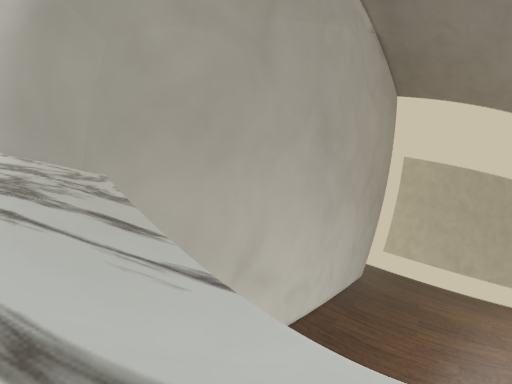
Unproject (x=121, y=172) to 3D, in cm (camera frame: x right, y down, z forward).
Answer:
(-34.8, -5.1, 49.7)

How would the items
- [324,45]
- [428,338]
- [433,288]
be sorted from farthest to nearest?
[433,288]
[428,338]
[324,45]

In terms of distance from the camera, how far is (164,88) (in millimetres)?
529

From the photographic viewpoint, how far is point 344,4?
119.3 cm

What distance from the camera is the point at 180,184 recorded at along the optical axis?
2.081 feet

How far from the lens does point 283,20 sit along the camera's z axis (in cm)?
78.8

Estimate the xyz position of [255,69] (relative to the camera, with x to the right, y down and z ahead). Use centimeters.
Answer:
(-0.2, -46.3, 74.5)

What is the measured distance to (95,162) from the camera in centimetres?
44.1

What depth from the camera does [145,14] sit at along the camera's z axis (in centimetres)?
41.5

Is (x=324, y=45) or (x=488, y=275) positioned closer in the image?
(x=324, y=45)

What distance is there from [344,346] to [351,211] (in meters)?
1.130

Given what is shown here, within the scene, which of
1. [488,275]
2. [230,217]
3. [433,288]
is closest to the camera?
[230,217]

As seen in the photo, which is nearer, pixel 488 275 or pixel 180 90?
pixel 180 90

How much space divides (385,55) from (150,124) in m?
2.975

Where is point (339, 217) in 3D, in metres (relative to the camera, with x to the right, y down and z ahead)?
(0.649, 0.198, 1.624)

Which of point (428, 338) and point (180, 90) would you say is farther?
point (428, 338)

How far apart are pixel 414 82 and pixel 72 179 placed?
3.698 metres

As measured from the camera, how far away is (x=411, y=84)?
2.443 m

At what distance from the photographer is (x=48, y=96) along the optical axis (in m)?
0.312

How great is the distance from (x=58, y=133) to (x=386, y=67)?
3246 mm

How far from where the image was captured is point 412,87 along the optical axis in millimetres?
2499

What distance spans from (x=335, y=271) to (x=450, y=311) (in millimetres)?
1971

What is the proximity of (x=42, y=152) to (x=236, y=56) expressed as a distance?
0.665 m
